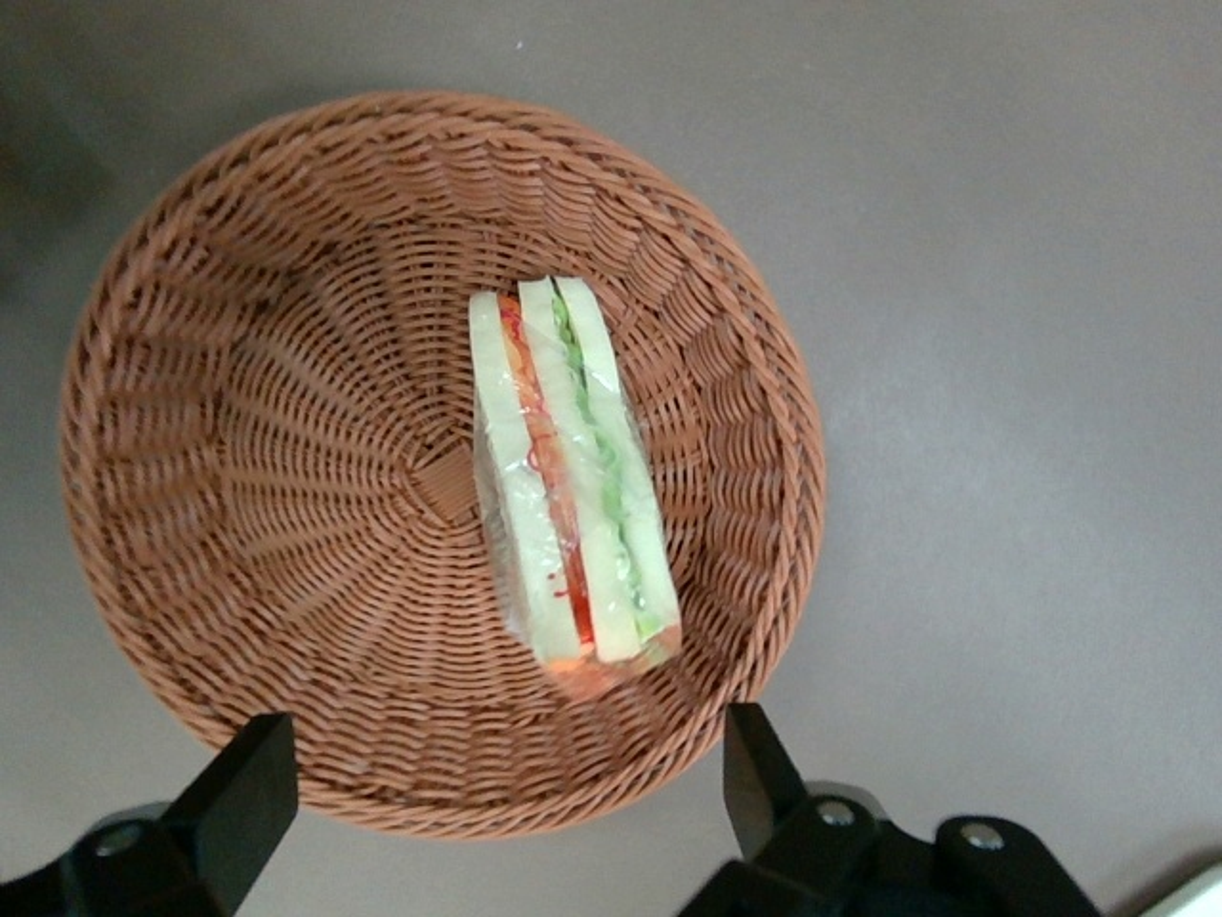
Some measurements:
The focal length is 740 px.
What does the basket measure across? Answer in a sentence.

For the basket, the width is 0.289 m.

